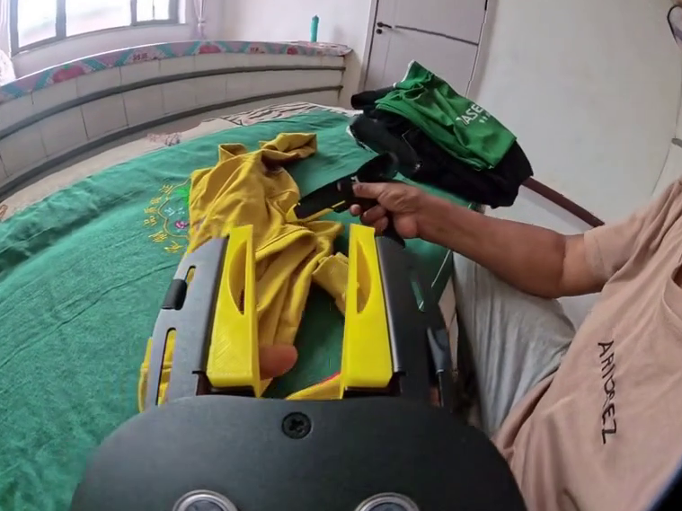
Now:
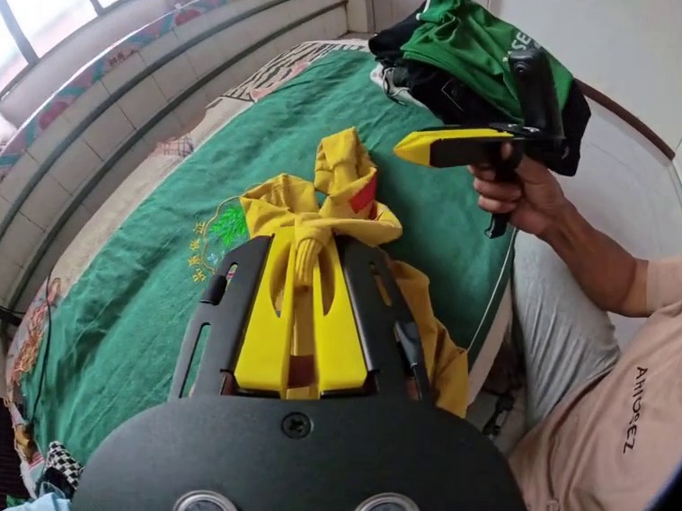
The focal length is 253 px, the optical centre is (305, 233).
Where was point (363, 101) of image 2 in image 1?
[336, 142]
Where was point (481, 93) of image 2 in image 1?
[432, 137]
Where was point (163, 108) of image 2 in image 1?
[159, 118]
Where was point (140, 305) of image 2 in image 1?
[79, 236]
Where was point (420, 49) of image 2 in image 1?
[390, 103]
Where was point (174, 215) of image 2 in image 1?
[146, 175]
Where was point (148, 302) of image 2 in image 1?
[89, 233]
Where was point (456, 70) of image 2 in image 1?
[416, 119]
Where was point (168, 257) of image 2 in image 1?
[125, 205]
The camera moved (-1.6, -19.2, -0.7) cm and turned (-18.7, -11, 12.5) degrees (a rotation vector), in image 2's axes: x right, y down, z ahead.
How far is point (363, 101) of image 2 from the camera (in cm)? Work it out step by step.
Same point in image 1: (336, 142)
Lens distortion: too large to triangulate
Depth by eye ~ 63.1 cm
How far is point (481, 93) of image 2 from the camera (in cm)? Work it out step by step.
Same point in image 1: (432, 137)
Lens distortion: too large to triangulate
Depth by eye ~ 39.2 cm
